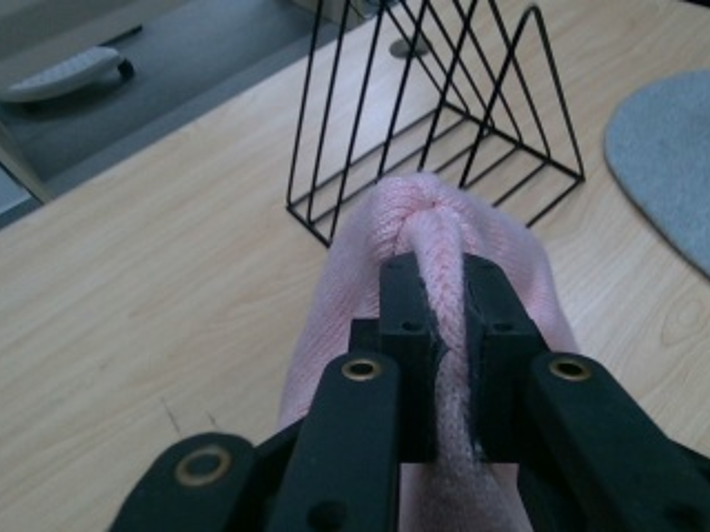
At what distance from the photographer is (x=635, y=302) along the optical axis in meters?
0.310

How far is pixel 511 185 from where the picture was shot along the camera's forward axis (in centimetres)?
39.0

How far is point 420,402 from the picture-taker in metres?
0.078

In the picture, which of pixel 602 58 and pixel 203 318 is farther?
pixel 602 58

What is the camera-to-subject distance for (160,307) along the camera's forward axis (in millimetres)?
377

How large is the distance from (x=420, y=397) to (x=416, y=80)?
1.554 feet

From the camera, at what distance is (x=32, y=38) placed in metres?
1.174

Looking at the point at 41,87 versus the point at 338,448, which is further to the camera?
the point at 41,87

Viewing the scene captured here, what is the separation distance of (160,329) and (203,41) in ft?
5.743

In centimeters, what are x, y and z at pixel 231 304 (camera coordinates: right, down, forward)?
(-9.1, 2.9, 36.7)

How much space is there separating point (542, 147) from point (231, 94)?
138.3cm

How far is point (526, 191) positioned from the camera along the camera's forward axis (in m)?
0.383

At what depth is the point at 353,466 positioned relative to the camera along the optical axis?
5.4 cm

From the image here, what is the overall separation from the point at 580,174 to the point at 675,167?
0.074 metres

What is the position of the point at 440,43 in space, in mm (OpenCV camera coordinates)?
(96, -249, 532)

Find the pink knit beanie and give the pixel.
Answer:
(449, 238)

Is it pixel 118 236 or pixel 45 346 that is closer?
pixel 45 346

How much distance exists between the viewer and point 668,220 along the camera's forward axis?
333 millimetres
